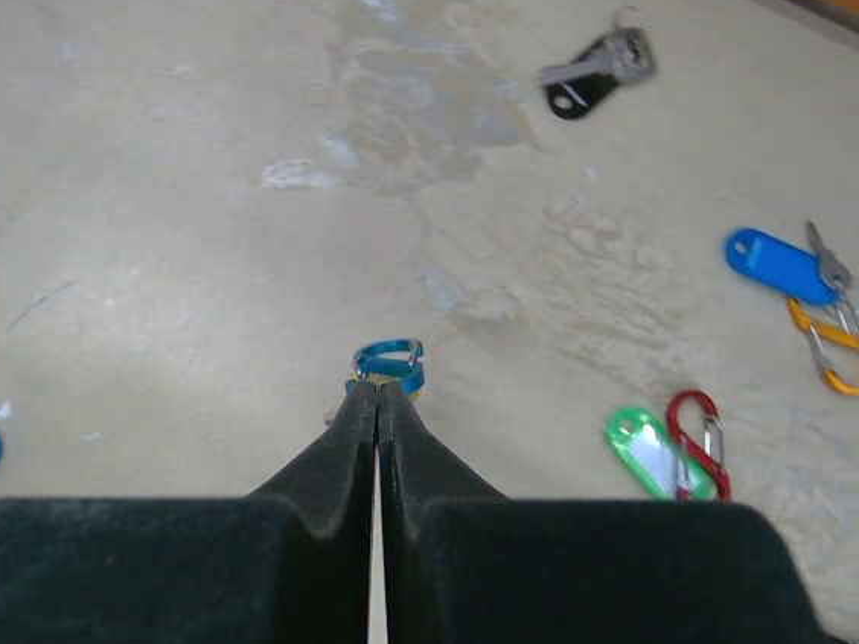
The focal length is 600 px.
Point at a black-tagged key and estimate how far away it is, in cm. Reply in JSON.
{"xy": [593, 75], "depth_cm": 25.7}
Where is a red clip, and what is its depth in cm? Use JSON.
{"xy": [699, 442], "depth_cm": 24.0}
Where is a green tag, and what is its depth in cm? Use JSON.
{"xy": [641, 448], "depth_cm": 23.7}
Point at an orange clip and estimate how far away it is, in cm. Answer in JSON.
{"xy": [826, 347], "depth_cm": 24.6}
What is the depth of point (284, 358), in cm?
24.4
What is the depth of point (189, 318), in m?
0.24
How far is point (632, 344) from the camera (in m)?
0.25
